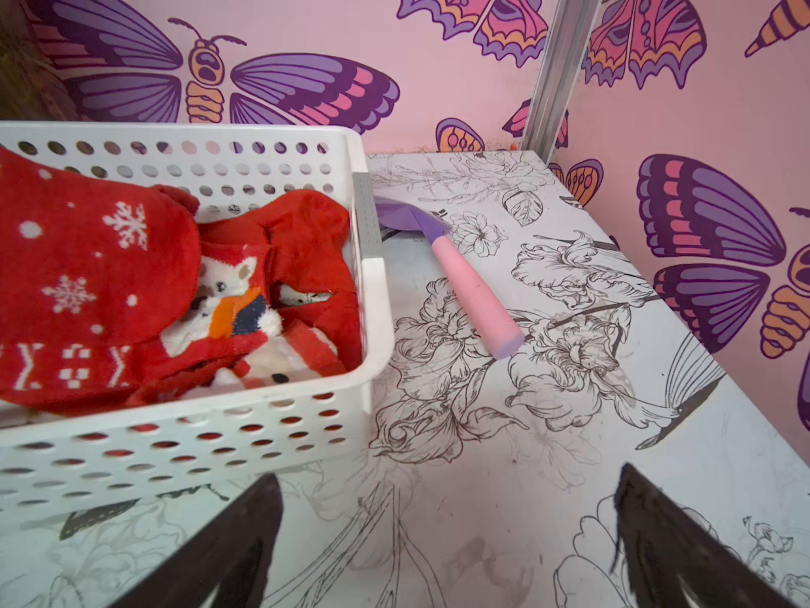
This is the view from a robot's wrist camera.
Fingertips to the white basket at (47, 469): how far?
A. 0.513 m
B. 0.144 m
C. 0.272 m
B
